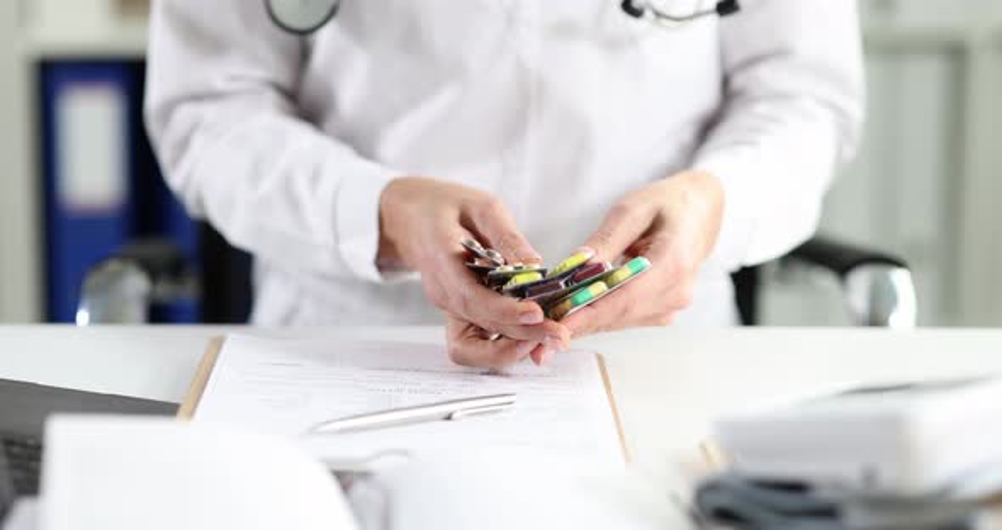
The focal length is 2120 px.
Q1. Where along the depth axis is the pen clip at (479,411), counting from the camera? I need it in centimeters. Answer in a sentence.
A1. In camera coordinates, the pen clip at (479,411) has a depth of 109.4 cm.

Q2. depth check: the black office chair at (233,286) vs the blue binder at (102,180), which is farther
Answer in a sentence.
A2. Comparing the black office chair at (233,286) with the blue binder at (102,180), the object at greater depth is the blue binder.

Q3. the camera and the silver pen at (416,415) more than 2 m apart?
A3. no

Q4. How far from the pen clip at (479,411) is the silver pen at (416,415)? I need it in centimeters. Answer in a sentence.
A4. The silver pen at (416,415) and the pen clip at (479,411) are 3.8 cm apart.

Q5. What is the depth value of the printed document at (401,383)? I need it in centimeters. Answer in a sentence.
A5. The distance between the lens and the printed document at (401,383) is 115.2 cm.

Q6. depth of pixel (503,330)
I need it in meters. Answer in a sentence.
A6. The distance between the lens and pixel (503,330) is 1.172 m.

